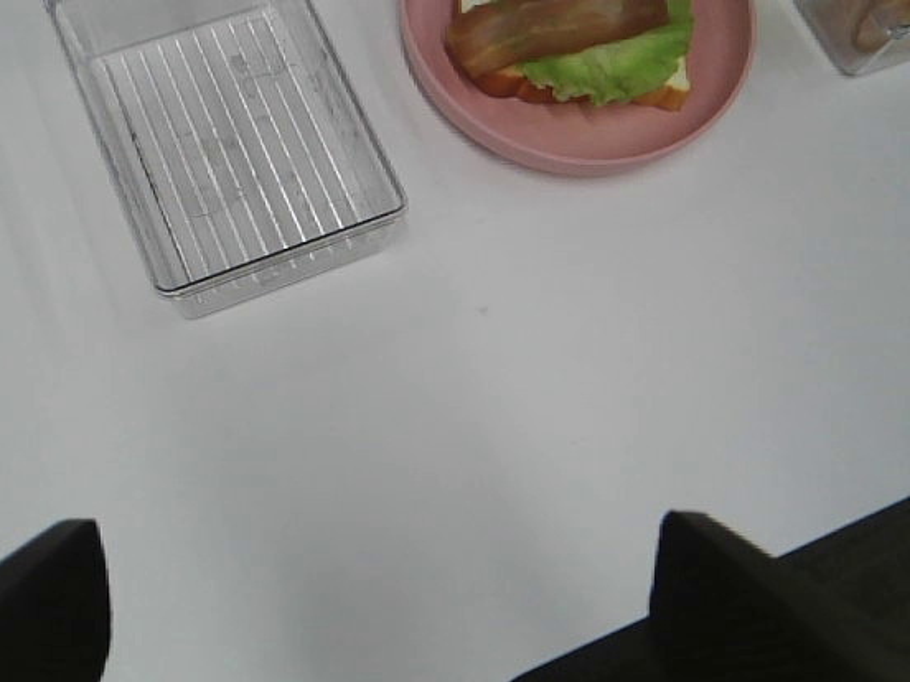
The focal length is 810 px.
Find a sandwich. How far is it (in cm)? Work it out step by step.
Position in the image: (600, 53)
Endpoints: (450, 55), (686, 55)
Apparent size = 686 − 450 = 236 px
True size ≈ 13.3 cm
Depth = focal length × true size / apparent size = 810 × 13.3 / 236 = 45.6 cm
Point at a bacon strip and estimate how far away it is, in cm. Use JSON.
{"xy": [498, 33], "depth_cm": 46.2}
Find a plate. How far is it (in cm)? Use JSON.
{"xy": [574, 139], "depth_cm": 47.4}
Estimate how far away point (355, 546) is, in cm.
40.2
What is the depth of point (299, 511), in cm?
40.6
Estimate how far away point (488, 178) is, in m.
0.47
